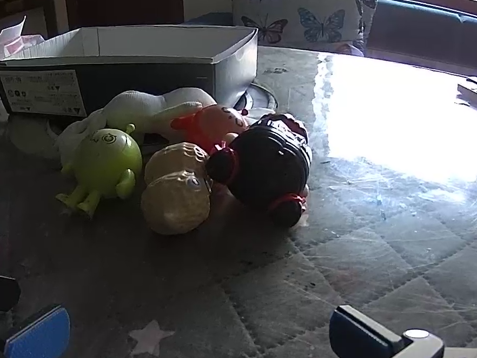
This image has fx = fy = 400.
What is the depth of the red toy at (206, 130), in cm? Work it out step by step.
True size ≈ 4.9 cm
Edge pixels: (184, 139), (245, 115)
Size in pixels = √((245 − 184)² + (139 − 115)²) = 66 px
Depth = focal length × true size ÷ size in pixels = 400 × 4.9 ÷ 66 = 29.7 cm
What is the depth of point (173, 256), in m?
0.233
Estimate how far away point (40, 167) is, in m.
0.332
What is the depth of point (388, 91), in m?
0.479
